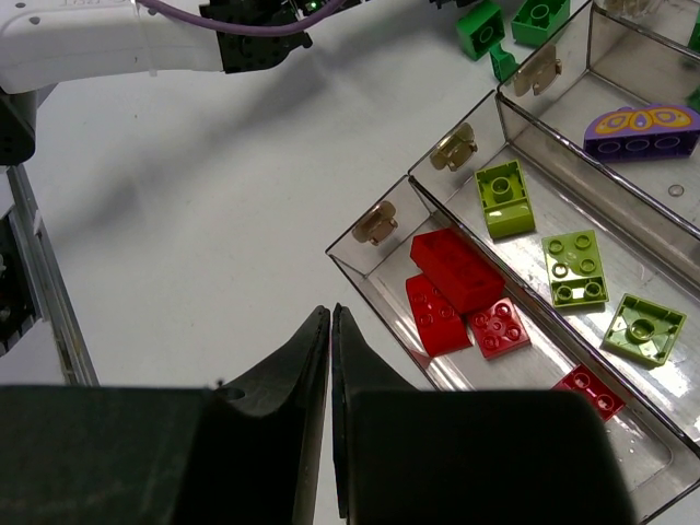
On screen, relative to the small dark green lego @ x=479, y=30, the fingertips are lower.
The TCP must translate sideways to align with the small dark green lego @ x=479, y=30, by 11 centimetres right.
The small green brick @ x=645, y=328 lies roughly 21 centimetres from the fingertips.
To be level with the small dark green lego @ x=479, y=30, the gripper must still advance 29 centimetres.
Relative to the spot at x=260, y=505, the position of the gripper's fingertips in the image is higher.
